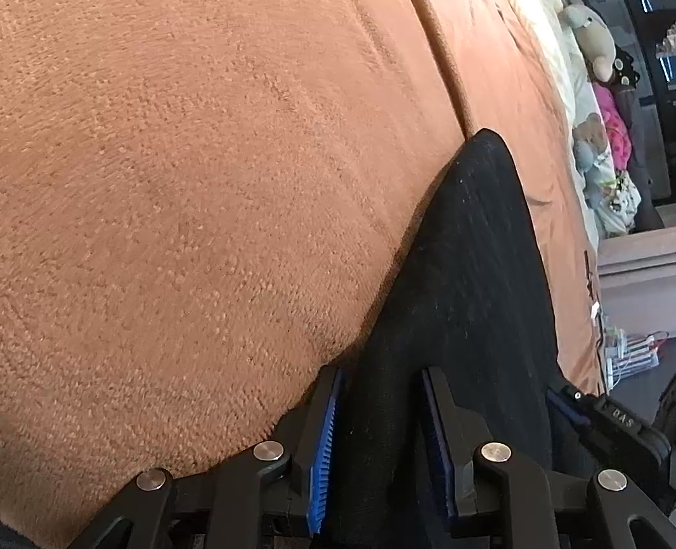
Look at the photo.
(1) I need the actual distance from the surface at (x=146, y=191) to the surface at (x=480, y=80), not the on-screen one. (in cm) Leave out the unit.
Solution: 35.9
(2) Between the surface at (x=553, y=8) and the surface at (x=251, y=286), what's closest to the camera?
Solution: surface at (x=251, y=286)
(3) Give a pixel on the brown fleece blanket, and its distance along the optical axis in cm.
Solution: (x=152, y=120), 8.5 centimetres
